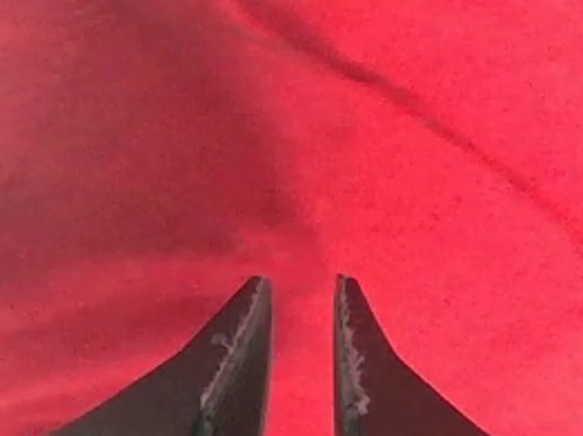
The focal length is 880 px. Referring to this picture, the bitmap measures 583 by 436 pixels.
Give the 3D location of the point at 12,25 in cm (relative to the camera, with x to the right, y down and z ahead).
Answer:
(-3.9, -2.7, 12.4)

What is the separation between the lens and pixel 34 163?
13.4 cm

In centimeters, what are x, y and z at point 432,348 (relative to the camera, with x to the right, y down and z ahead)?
(3.1, 2.8, 18.9)

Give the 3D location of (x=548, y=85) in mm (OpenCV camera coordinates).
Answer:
(52, -27, 173)

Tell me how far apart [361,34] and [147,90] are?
3.9 cm

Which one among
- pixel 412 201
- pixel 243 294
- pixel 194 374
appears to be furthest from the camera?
pixel 412 201

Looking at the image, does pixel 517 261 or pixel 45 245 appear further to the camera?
pixel 517 261

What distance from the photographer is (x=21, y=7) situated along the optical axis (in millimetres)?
123

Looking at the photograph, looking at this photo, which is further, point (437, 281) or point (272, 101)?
point (437, 281)

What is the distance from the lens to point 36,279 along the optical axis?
0.468 feet

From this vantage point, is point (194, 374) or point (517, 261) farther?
point (517, 261)

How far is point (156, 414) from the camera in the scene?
0.090 m

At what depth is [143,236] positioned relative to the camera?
148 mm

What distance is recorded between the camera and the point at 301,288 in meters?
0.168

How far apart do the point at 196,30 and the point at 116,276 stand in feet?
0.143

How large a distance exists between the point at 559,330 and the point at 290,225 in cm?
8.0

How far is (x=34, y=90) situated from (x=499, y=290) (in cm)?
10.8

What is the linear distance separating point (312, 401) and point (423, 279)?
3.4 cm

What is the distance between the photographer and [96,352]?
15.3 cm

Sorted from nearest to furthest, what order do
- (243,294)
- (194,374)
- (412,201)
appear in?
(194,374) → (243,294) → (412,201)

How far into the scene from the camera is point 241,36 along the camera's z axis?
0.140 m

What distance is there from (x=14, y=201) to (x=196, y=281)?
0.036m

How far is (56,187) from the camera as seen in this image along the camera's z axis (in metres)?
0.137
